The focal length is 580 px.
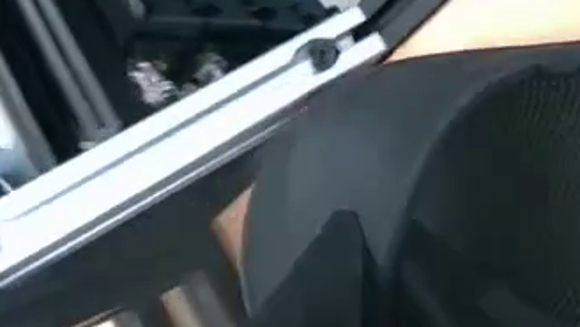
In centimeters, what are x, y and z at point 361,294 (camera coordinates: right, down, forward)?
(0.9, 1.7, 7.4)

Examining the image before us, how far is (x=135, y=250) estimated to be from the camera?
0.711 ft

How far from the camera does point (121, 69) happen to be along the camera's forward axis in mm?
274

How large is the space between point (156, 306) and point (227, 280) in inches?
1.38

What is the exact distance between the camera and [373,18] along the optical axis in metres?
0.182

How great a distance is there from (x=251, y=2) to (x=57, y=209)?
20.4 centimetres

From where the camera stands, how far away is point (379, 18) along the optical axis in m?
0.180

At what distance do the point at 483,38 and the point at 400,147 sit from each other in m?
0.081

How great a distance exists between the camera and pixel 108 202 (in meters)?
0.173

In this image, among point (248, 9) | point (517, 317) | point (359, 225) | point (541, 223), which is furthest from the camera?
point (248, 9)

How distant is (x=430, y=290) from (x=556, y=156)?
3.32 inches

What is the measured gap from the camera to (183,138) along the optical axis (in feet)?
0.595

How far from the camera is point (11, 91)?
0.295m

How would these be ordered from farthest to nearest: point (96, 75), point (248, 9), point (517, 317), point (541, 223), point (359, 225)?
point (248, 9)
point (96, 75)
point (541, 223)
point (359, 225)
point (517, 317)

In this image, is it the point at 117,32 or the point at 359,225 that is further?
the point at 117,32

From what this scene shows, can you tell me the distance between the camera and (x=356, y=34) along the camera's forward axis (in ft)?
0.614

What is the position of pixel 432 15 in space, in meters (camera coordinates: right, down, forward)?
(0.043, -0.045, 0.169)

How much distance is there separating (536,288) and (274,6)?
0.849 feet

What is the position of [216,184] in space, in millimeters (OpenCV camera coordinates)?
(-29, 8, 233)

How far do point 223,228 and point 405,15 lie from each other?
118 mm

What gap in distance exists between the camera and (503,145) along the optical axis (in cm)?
14.1

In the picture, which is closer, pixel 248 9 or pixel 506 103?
pixel 506 103

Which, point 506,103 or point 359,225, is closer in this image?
point 359,225
